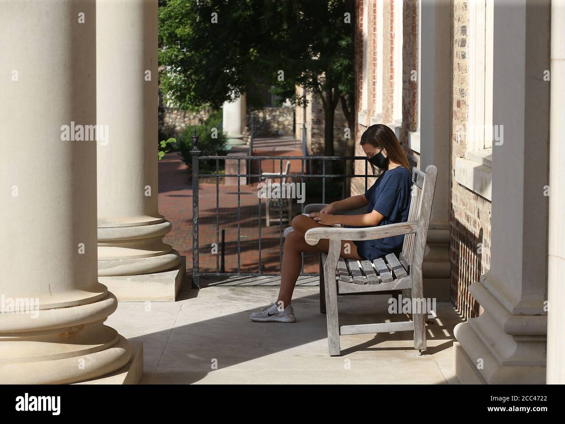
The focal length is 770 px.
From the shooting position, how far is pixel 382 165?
5.37m

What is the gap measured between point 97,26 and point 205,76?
7.16 metres

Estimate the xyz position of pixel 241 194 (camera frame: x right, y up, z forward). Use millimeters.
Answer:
(-1022, 439, 19327)

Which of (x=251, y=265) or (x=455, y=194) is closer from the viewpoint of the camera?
(x=455, y=194)

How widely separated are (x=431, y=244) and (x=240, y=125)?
23.1m

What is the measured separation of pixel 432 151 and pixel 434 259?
882 millimetres

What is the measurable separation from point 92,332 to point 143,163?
280cm

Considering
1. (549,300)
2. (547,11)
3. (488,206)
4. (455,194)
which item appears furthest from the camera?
(455,194)

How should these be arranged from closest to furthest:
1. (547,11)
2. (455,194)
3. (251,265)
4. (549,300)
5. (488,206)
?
(549,300) < (547,11) < (488,206) < (455,194) < (251,265)

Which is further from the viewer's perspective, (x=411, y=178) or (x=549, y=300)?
(x=411, y=178)

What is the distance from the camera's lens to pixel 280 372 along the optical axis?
442 centimetres

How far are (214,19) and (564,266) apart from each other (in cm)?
1046

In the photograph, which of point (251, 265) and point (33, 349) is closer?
point (33, 349)

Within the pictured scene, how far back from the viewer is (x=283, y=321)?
18.2 ft

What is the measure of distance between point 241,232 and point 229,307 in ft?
26.8

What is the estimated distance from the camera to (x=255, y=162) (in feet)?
81.7

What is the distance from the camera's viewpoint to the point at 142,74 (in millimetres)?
6205

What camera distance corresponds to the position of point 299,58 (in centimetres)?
1273

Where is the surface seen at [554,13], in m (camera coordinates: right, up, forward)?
(0.96, 0.70, 2.73)

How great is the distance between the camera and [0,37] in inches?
130

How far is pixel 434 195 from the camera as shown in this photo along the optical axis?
6459 mm

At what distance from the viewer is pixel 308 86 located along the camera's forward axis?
13.6m

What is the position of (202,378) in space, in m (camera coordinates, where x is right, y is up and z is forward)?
(-0.45, -0.93, 4.34)
